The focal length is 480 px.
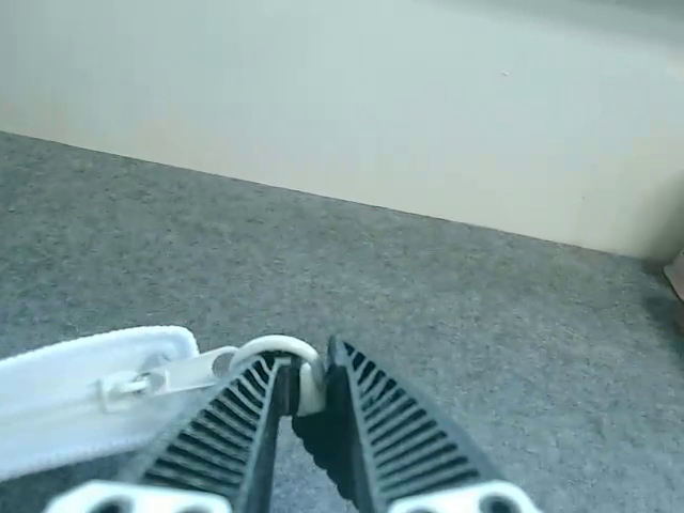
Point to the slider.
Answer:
(123, 390)

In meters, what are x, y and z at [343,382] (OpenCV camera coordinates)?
(-0.003, 0.029, 0.113)

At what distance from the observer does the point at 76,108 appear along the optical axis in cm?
49.9

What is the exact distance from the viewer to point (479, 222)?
0.54 meters

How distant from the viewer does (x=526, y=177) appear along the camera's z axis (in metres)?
0.51

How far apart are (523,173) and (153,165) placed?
0.39 m

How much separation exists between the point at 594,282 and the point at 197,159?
0.43m

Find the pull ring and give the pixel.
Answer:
(277, 347)

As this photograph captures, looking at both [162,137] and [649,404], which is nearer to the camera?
[649,404]

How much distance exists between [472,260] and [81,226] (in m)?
0.36

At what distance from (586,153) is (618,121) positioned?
0.130ft

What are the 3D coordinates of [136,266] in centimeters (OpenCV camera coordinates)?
(-17.6, 0.8, 38.9)

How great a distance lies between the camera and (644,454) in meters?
0.33

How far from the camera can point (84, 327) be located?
0.33 m

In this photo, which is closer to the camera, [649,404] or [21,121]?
[649,404]

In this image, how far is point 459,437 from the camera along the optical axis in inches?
3.55

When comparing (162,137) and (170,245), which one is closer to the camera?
(170,245)

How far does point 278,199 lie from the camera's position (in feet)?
1.66

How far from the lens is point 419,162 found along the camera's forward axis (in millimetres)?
504
